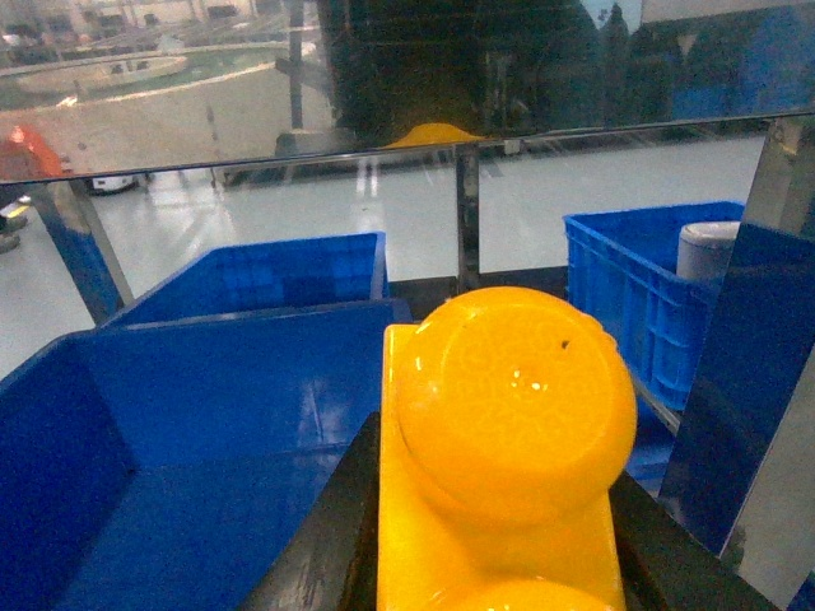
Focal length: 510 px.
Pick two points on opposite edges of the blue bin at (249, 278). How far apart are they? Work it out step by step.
Actual span ~ 33.6 cm
Edges: (154, 288), (385, 264)
Span in pixels = sqrt((385 - 154)**2 + (288 - 264)**2) = 232 px
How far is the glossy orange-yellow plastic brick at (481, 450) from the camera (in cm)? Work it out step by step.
Actual span ~ 3.2 cm
Edges: (382, 448), (629, 453)
Span in pixels = sqrt((629 - 382)**2 + (453 - 448)**2) = 247 px
Distance from the camera = focal length * actual span / span in pixels = 510 * 3.2 / 247 = 6.6 cm
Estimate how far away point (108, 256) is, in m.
0.91
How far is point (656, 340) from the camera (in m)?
0.63
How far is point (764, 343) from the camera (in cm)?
14.5
